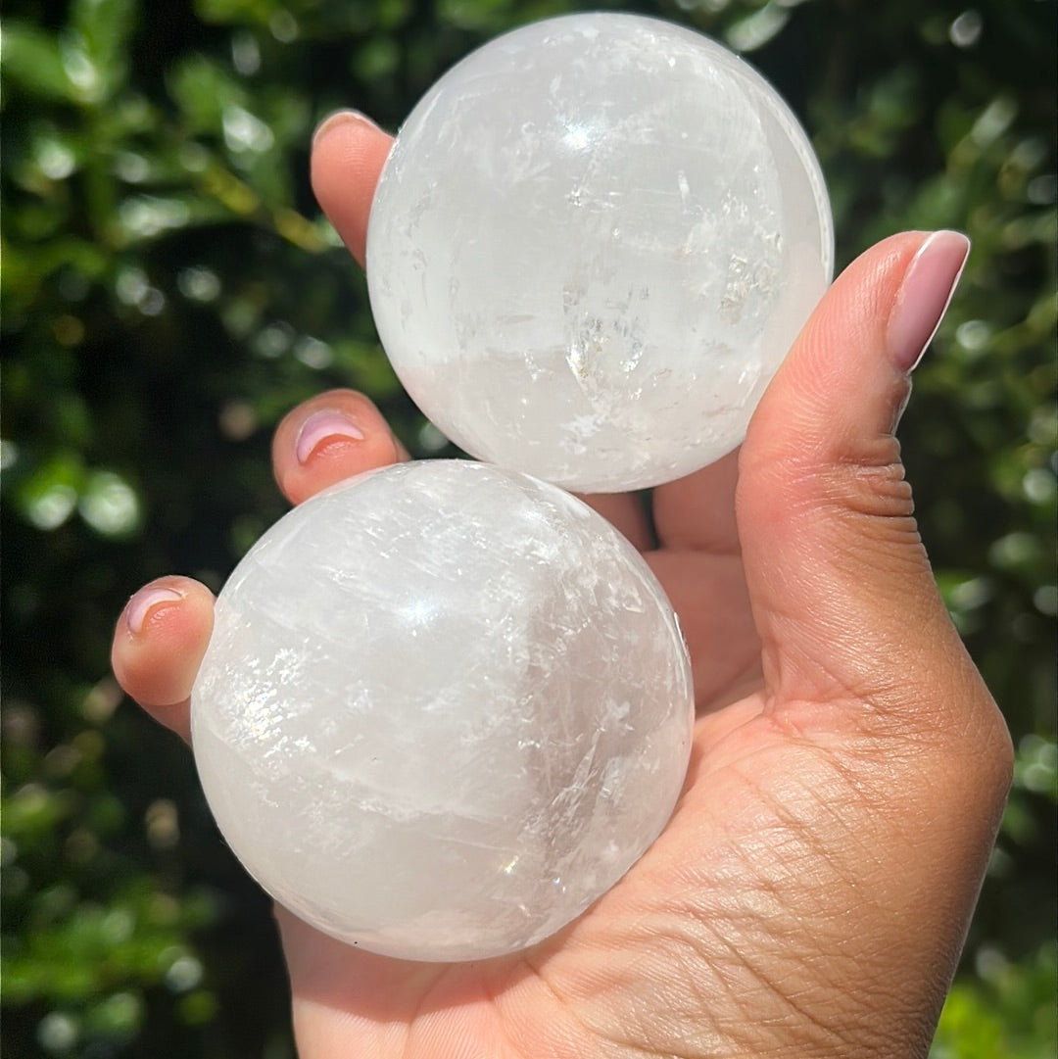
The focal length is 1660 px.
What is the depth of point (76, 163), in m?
0.256
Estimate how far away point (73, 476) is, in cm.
25.7
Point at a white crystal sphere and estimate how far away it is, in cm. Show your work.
Pixel: (442, 710)
Endpoints: (256, 876), (628, 546)
Size in the image = sqrt((628 - 256)^2 + (876 - 546)^2) = 497 px
Physical size: about 6.3 cm
Depth = focal length * physical size / size in the image = 1660 * 6.3 / 497 = 21.0 cm
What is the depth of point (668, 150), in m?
0.212
